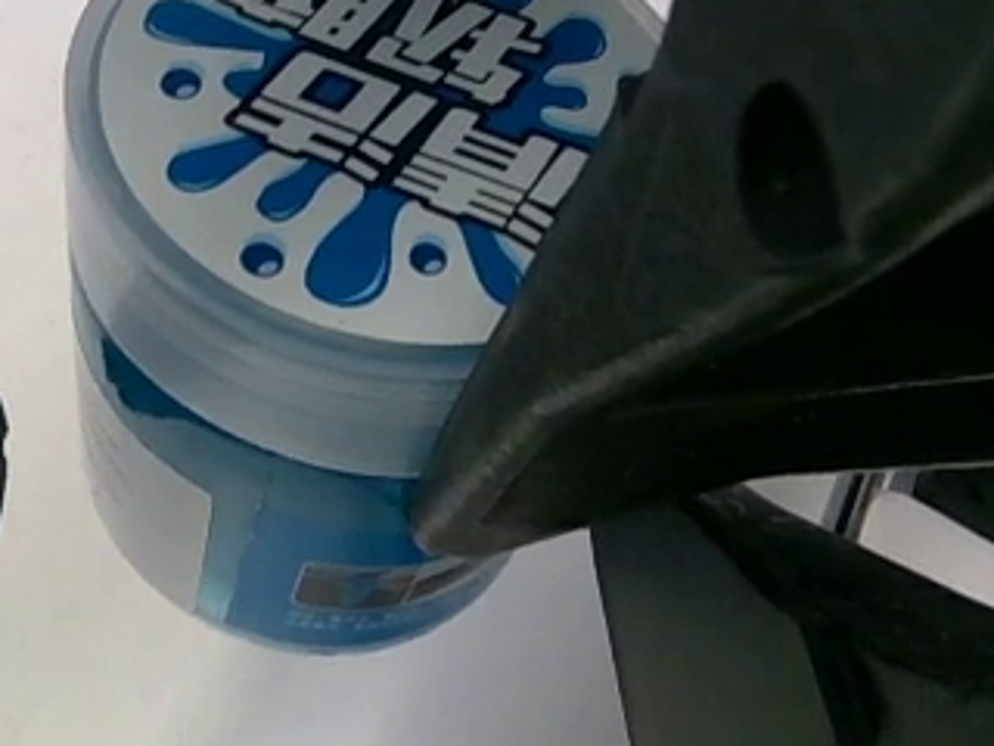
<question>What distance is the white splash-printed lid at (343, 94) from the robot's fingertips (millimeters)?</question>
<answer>49</answer>
